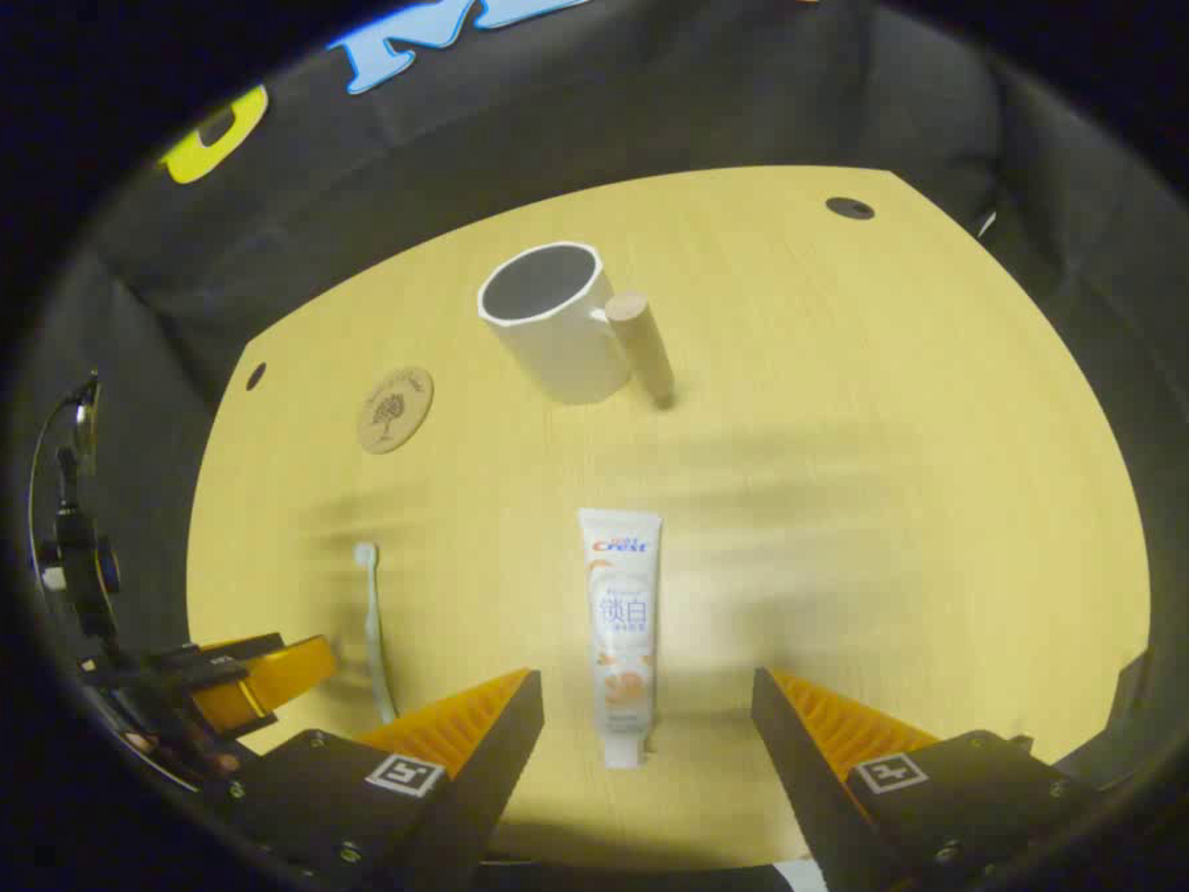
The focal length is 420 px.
What gripper opening do I need for the toothpaste?
A) 37 mm
B) 26 mm
A
